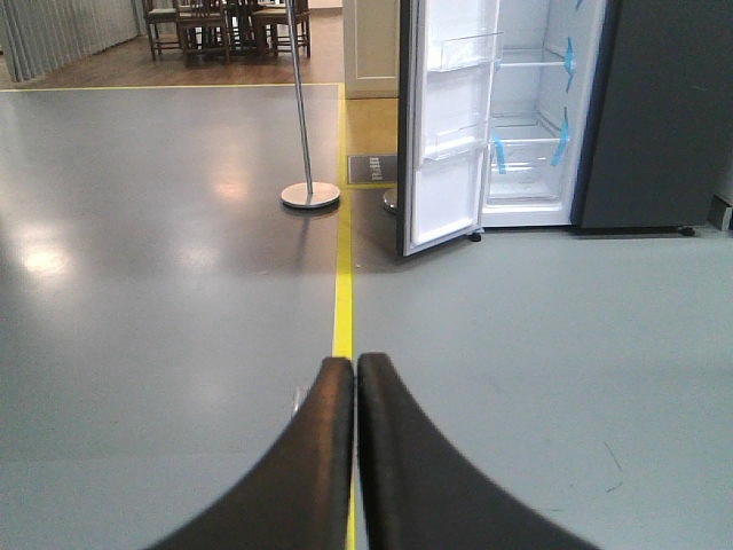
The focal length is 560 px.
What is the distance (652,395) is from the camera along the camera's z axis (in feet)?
4.57

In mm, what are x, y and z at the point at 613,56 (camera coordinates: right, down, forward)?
(850, -633, 1854)

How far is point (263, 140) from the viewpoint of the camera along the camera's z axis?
11.319 feet

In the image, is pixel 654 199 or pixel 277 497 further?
pixel 654 199

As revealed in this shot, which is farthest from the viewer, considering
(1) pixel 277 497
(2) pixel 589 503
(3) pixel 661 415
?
(3) pixel 661 415

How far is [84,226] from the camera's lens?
7.940 feet

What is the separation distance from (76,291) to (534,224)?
5.543 ft

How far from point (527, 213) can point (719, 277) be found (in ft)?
2.17

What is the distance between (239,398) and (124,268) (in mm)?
889

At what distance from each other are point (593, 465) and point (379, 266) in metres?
0.98

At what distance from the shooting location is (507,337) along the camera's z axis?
161.1cm

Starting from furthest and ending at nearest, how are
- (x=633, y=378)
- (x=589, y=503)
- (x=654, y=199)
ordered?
(x=654, y=199)
(x=633, y=378)
(x=589, y=503)

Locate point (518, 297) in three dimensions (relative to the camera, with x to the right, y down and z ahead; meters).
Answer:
(0.526, 0.147, 1.793)

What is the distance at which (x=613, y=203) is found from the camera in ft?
6.85

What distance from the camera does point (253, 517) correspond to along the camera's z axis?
6.4 cm

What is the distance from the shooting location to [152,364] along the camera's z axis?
5.134 feet

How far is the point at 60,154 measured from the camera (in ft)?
10.97

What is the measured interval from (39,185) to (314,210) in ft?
4.87

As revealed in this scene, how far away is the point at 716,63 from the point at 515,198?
0.77 meters

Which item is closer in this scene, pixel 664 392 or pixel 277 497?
pixel 277 497

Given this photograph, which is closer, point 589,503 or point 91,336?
point 589,503

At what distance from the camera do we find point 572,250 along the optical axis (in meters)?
2.05

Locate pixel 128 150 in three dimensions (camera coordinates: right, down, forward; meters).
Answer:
(-1.318, -0.593, 3.362)
